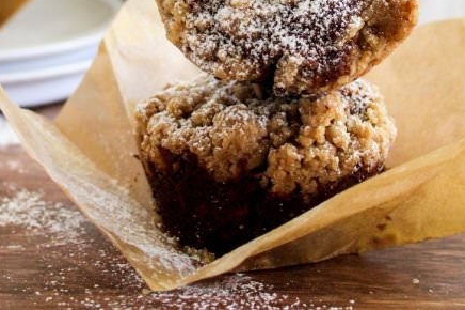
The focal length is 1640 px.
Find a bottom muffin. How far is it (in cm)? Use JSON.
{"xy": [255, 155], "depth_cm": 43.8}
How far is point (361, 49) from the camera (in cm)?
42.7
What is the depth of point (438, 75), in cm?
49.0
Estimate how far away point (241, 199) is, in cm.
44.3
